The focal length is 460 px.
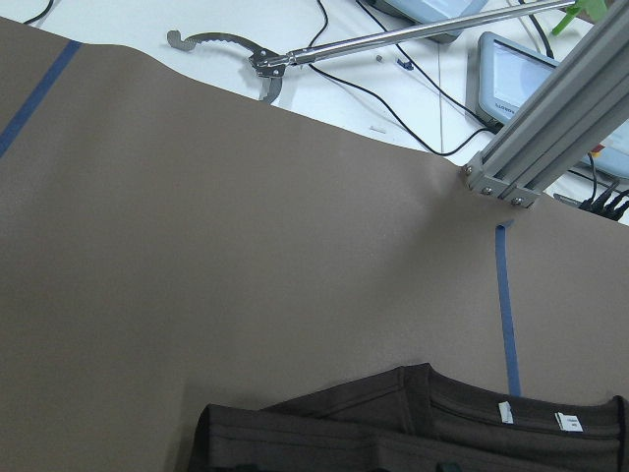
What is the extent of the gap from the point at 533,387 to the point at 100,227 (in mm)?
334

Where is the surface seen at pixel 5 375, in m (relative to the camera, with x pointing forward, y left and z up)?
(0.248, 0.169, -0.074)

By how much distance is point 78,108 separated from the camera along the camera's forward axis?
0.352 m

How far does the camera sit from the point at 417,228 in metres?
0.393

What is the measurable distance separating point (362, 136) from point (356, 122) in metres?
0.179

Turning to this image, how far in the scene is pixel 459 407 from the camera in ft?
1.046

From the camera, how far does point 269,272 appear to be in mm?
328

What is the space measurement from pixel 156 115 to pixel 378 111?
0.341m

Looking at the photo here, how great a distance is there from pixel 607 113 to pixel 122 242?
36.8cm

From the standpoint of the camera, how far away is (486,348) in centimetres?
35.1

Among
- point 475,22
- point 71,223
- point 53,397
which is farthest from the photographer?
point 475,22

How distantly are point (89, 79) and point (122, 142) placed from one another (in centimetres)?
7.0

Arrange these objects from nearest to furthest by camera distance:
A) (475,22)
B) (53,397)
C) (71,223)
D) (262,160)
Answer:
(53,397), (71,223), (262,160), (475,22)

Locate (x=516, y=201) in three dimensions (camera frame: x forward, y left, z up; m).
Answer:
(0.433, -0.191, 0.036)

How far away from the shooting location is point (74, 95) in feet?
1.174

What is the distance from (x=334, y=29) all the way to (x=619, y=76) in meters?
0.469

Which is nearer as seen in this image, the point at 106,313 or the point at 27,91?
the point at 106,313

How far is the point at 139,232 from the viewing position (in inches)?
12.39

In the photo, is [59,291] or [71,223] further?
[71,223]

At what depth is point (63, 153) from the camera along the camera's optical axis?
329mm

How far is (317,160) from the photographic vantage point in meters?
0.400

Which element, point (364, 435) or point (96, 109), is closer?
point (364, 435)

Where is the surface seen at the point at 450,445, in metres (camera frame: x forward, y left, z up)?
(0.301, -0.089, -0.137)
